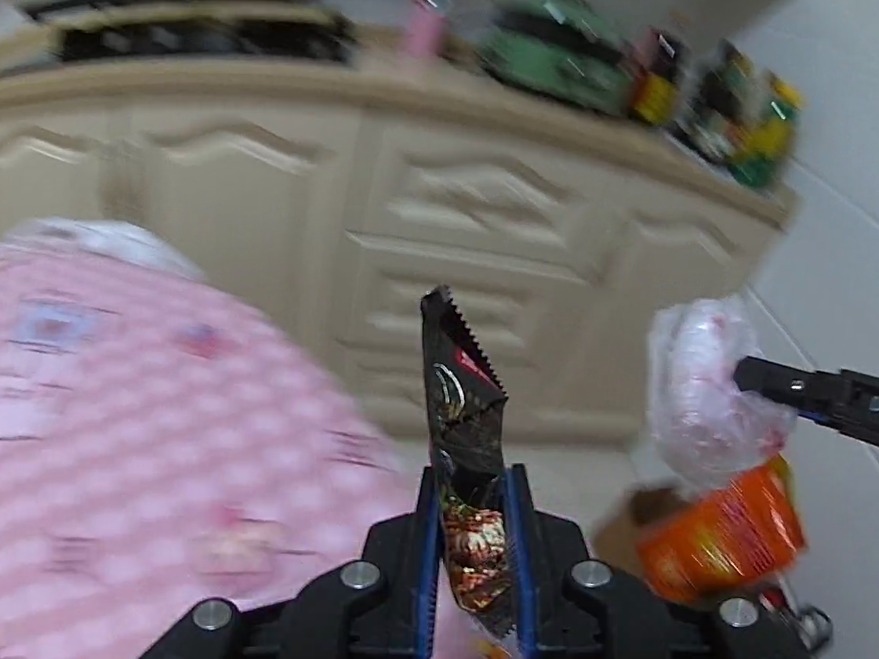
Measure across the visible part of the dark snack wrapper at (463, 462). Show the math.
True size: about 1.8 cm
Edge pixels: (432, 465), (504, 459)
Apparent size = sqrt((504 - 432)^2 + (465 - 459)^2) = 72 px
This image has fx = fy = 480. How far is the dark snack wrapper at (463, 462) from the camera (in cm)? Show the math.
Depth = focal length * true size / apparent size = 480 * 1.8 / 72 = 12.0 cm
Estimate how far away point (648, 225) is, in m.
0.804
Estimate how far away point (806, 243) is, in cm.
77.1
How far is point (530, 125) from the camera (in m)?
0.657
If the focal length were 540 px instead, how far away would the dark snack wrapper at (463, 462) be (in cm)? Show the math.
Depth = focal length * true size / apparent size = 540 * 1.8 / 72 = 13.5 cm
